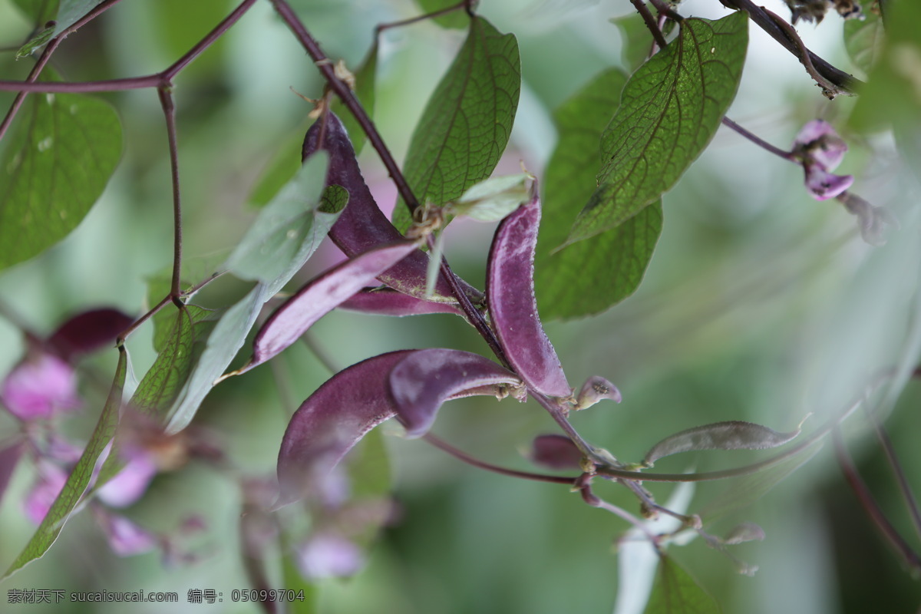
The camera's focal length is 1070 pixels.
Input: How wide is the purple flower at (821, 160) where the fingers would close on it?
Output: About 0.7 in.
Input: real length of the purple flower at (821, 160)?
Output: About 1.2 in.
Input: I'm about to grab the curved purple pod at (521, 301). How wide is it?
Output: About 0.6 in.
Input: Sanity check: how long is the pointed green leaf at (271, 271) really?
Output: About 4.1 in.
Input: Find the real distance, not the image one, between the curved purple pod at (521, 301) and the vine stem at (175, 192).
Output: About 5.4 in.
